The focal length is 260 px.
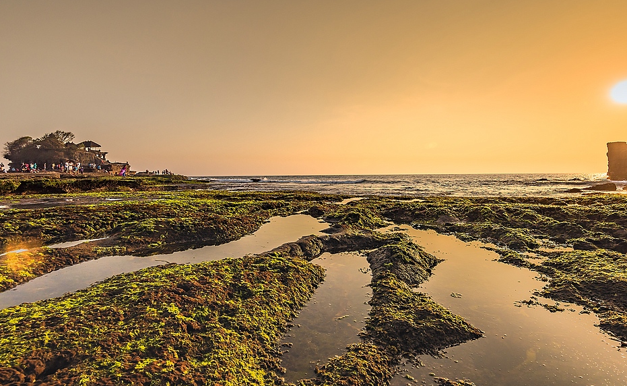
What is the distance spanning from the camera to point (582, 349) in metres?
4.48

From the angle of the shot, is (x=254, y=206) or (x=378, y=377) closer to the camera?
(x=378, y=377)

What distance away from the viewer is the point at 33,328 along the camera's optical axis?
4257 millimetres

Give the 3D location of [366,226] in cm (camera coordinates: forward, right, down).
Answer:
(1487, 299, 193)

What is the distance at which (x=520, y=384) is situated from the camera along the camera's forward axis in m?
3.73

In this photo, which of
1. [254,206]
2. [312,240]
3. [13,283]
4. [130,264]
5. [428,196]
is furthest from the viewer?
[428,196]

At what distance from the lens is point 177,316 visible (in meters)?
4.72

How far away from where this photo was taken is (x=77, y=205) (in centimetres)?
1609

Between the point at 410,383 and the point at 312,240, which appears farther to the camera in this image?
the point at 312,240

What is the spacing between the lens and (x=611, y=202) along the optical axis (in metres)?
18.8

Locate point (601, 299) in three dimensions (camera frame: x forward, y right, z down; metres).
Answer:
(6.31, 7.01, 2.60)

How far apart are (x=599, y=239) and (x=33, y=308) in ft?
59.6

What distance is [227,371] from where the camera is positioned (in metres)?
3.72

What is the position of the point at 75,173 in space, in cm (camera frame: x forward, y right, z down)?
(4803, -4286, -345)

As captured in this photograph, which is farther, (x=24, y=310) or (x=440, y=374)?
(x=24, y=310)

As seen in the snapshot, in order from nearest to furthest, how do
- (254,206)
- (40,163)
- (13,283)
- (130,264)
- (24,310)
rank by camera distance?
(24,310) < (13,283) < (130,264) < (254,206) < (40,163)

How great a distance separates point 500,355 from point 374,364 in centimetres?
217

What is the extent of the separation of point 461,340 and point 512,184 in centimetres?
7515

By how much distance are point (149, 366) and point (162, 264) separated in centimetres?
510

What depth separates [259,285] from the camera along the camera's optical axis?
635cm

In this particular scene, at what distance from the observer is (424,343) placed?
4644 mm

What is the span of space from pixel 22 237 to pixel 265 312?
10.8 meters

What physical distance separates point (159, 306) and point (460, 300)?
6516mm
